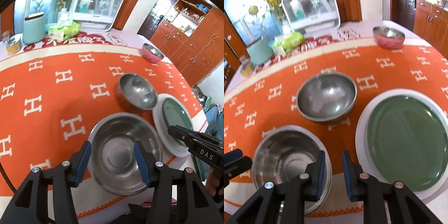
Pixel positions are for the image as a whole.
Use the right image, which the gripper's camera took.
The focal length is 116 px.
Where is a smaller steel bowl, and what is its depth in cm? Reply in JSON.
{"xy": [326, 97], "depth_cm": 22.3}
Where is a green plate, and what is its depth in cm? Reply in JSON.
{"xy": [409, 142], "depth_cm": 16.3}
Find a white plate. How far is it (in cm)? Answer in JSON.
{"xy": [361, 144], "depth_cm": 18.4}
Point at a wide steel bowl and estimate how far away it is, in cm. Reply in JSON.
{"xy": [289, 162], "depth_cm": 20.4}
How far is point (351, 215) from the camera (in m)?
0.149
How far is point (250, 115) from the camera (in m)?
0.291
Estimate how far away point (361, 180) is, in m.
0.074
